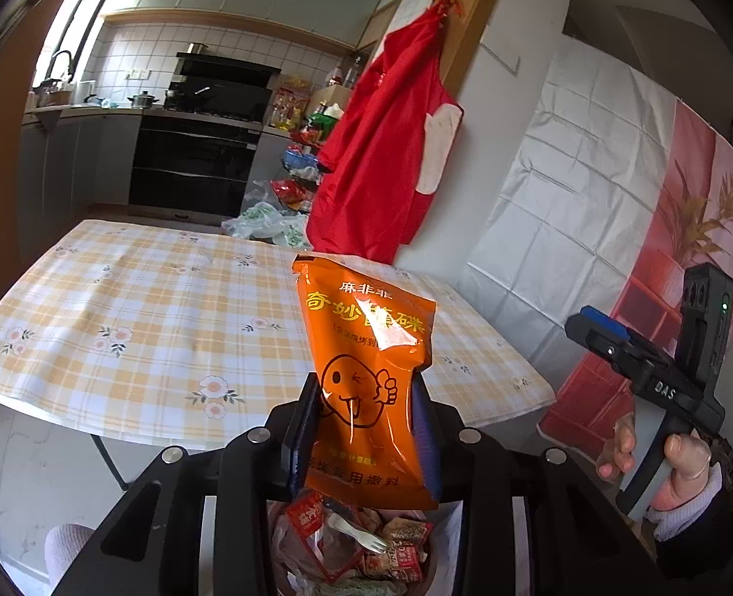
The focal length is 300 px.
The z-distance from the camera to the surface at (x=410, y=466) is nine centimetres.
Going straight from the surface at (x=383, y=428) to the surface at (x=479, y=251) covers one hundred six centimetres.
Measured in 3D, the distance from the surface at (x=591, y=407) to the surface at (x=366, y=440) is one hundred twenty centimetres.
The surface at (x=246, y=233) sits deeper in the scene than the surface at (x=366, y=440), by one hundred twenty centimetres.
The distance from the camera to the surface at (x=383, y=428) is ten centimetres.
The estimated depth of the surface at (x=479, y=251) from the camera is one hundred four centimetres.
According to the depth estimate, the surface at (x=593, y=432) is eighty-five centimetres from the camera.
